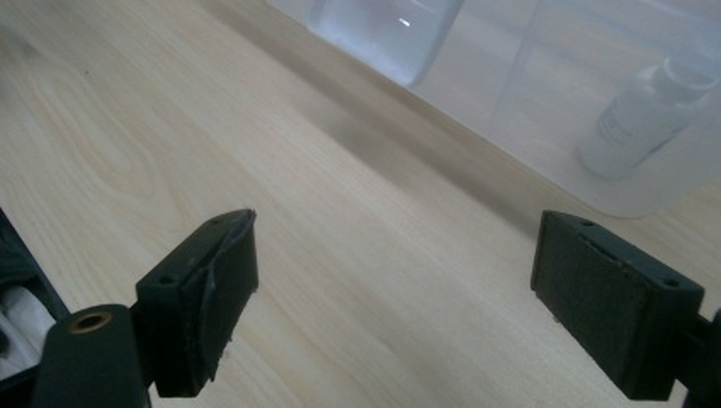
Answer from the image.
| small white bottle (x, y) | (x=638, y=109) |
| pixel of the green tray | No green tray in view. |
